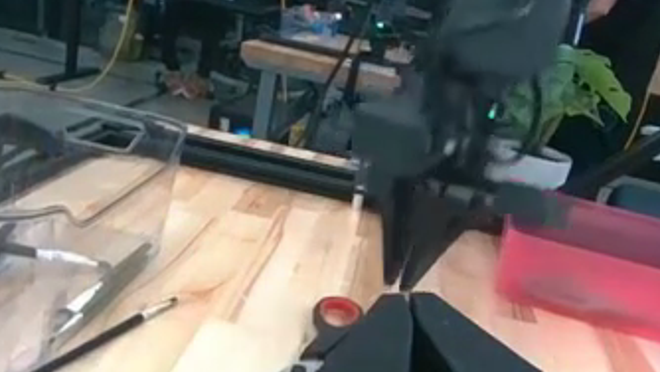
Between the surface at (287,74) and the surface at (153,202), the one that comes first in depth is the surface at (153,202).
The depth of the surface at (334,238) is 681 millimetres.
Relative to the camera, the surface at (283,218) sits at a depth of 707 millimetres.
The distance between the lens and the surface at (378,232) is 718 millimetres.
